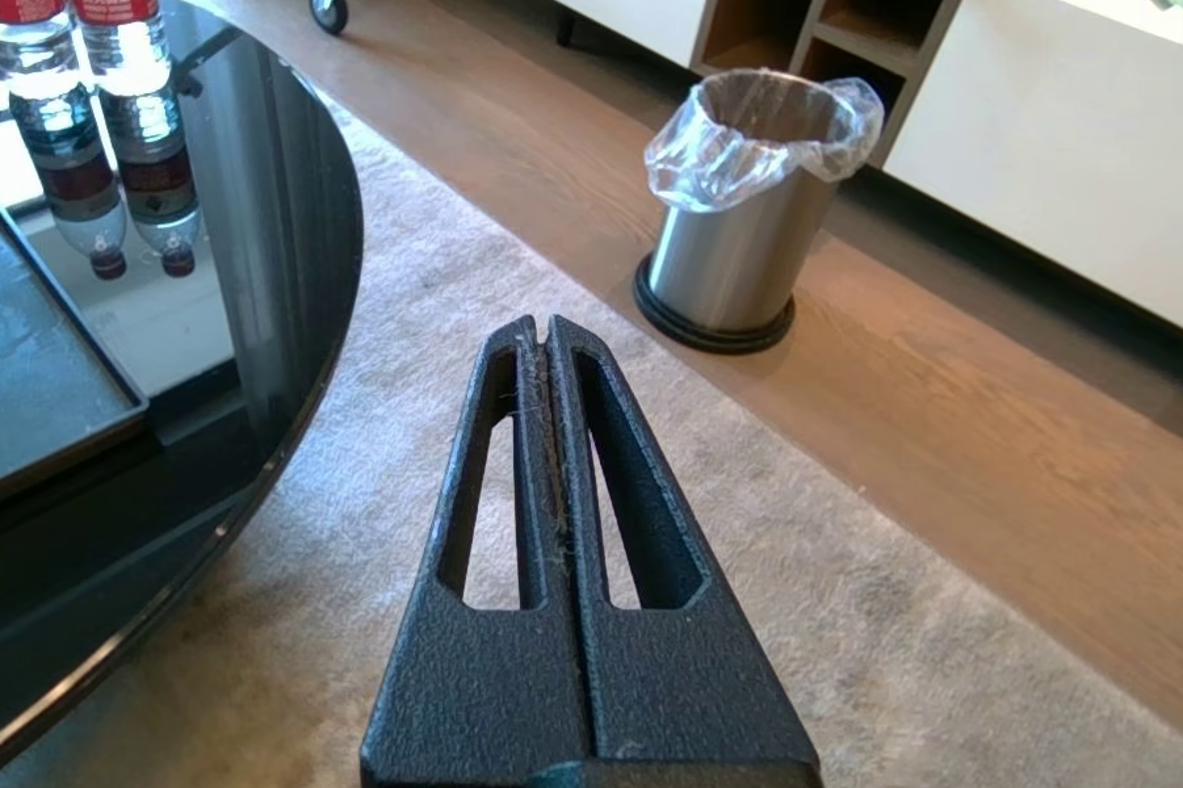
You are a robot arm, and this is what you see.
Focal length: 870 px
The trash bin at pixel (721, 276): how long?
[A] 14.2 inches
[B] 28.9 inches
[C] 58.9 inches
A
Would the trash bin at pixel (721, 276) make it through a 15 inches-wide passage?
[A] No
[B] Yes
B
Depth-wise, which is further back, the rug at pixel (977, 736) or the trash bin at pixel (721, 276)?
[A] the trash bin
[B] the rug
A
